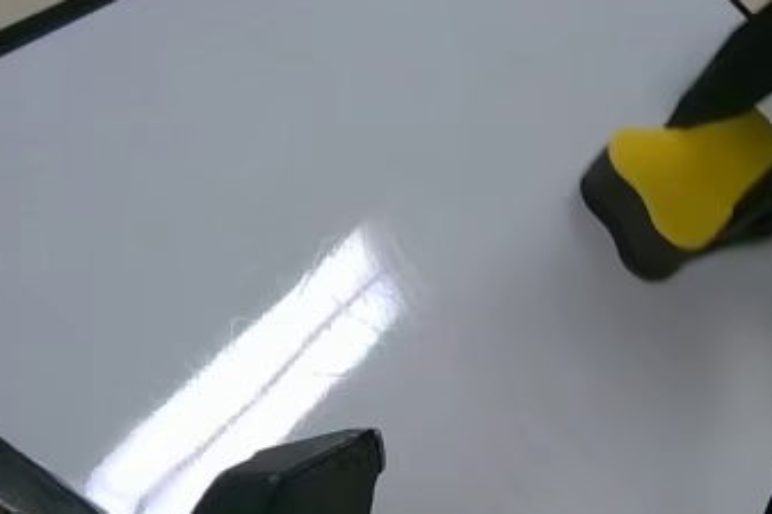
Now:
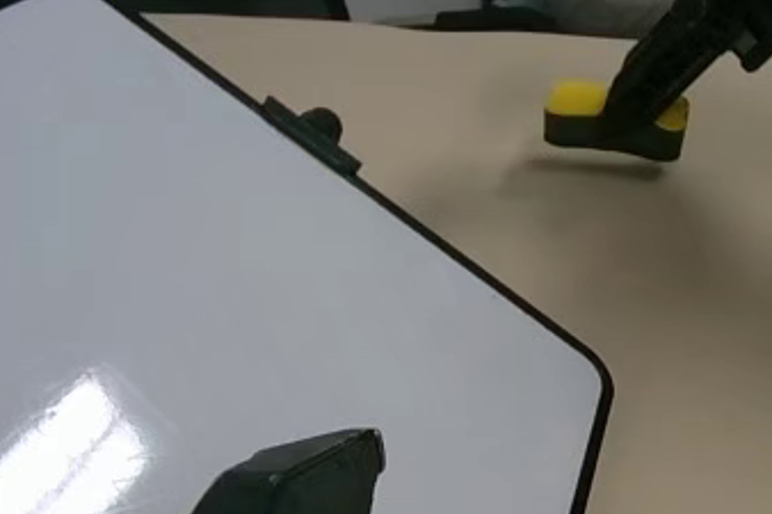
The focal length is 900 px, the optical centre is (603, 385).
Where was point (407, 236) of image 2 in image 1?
hidden
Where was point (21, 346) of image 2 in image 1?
[508, 57]
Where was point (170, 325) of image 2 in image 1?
[594, 65]
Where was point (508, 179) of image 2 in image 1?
out of view
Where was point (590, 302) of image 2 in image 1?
out of view
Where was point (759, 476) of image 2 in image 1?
out of view
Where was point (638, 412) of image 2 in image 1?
out of view
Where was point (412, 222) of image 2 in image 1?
hidden
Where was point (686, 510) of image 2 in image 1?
out of view
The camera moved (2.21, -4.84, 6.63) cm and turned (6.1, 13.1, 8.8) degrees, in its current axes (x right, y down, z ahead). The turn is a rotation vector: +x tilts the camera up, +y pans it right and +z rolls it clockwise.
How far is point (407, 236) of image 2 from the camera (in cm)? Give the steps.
Match in image 1: hidden, so can't triangulate
Estimated depth ≈ 27.6 cm
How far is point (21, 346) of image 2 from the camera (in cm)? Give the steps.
Match in image 1: (508, 57)
Lens distortion: too large to triangulate
Estimated depth ≈ 17.8 cm
